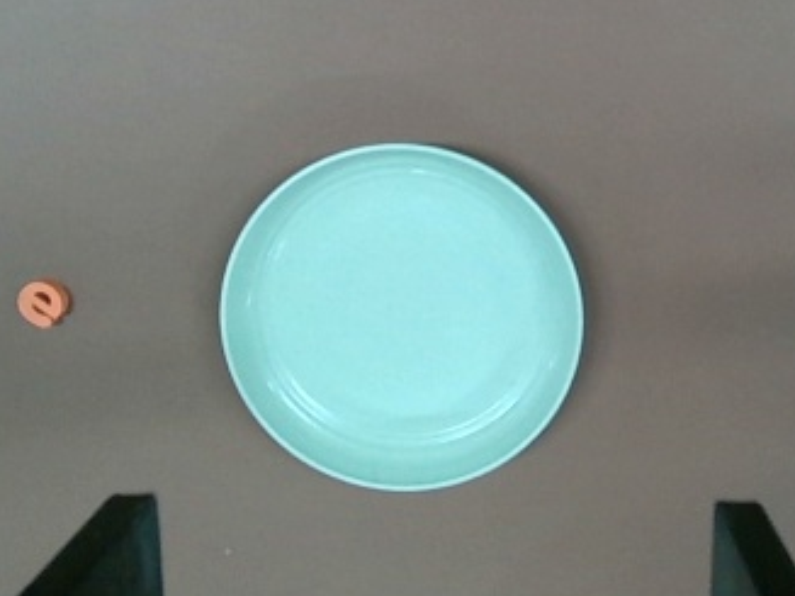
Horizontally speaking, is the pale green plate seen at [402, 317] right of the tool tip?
No

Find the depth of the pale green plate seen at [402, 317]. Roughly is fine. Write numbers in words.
Fifty-four centimetres

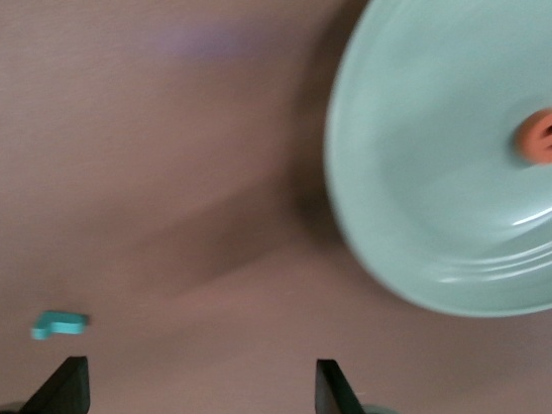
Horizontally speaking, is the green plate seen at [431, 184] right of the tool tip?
Yes

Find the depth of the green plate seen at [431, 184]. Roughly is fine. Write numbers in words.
Twenty centimetres

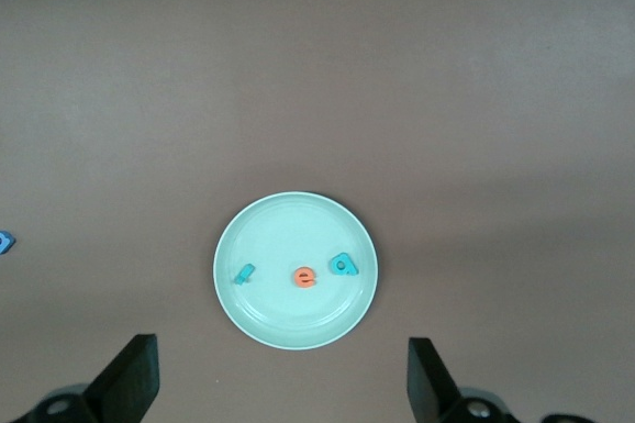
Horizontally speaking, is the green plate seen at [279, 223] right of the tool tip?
No

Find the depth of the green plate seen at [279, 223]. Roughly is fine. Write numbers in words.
Fifty-two centimetres

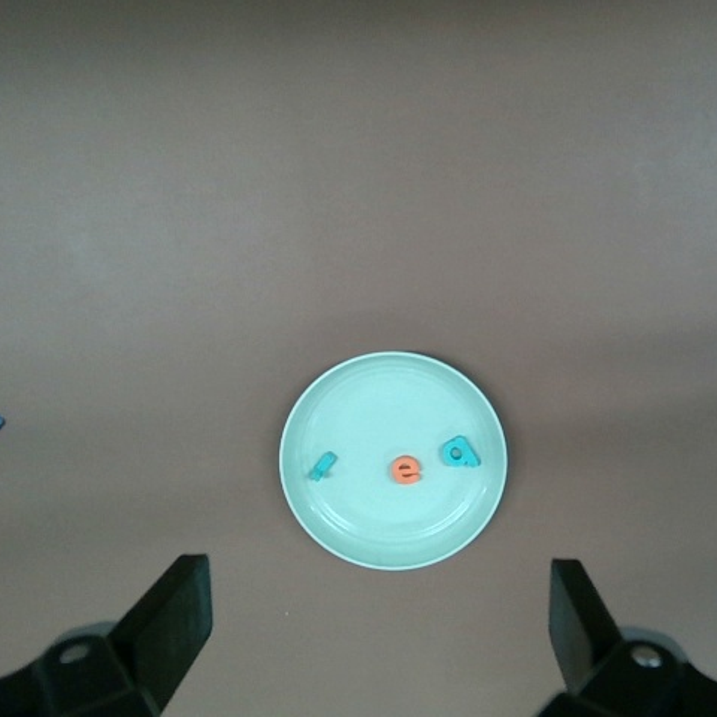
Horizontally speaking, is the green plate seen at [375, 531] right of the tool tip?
No

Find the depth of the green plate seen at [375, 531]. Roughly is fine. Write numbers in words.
Fifty-three centimetres

